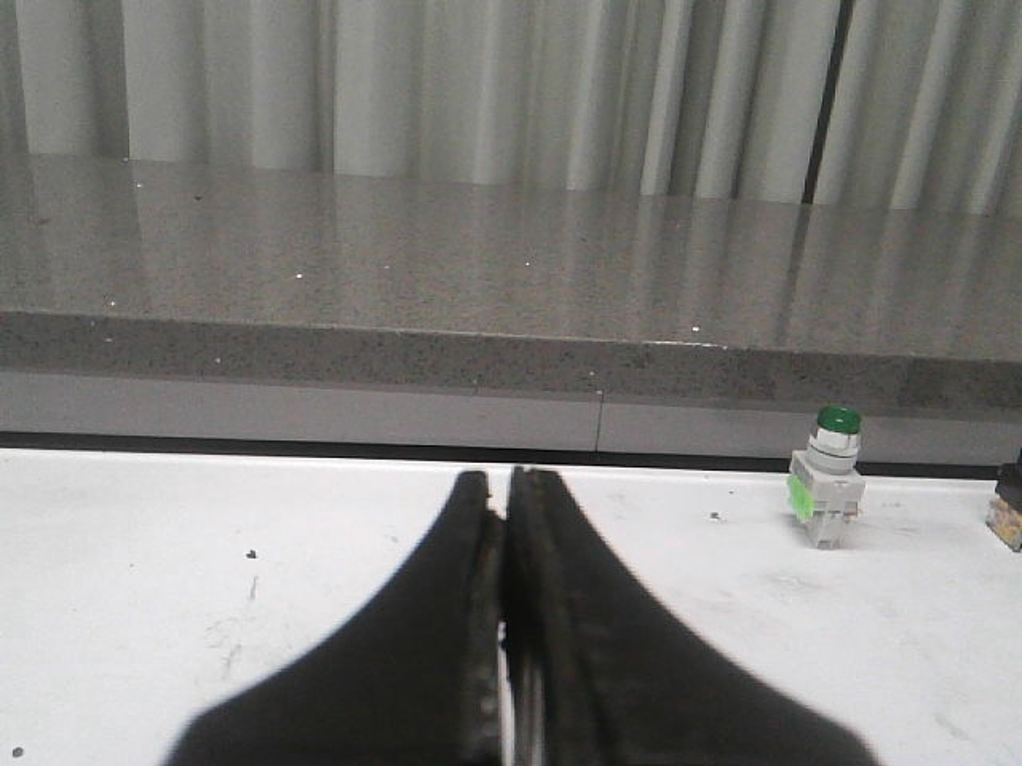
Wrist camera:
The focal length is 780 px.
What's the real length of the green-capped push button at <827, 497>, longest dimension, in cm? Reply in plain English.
close to 8.5 cm
